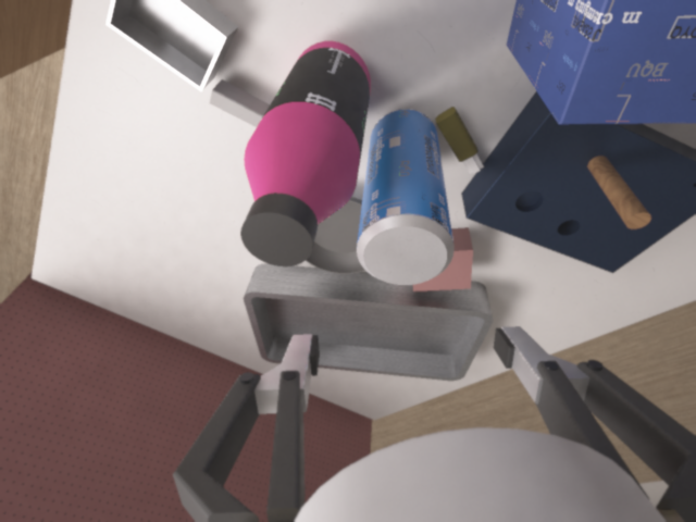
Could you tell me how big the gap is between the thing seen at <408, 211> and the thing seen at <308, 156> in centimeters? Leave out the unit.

1.3

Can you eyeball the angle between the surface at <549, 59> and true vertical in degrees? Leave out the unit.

0

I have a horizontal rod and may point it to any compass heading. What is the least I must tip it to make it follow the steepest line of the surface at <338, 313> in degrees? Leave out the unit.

0

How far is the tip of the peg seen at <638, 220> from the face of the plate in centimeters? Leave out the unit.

6.2

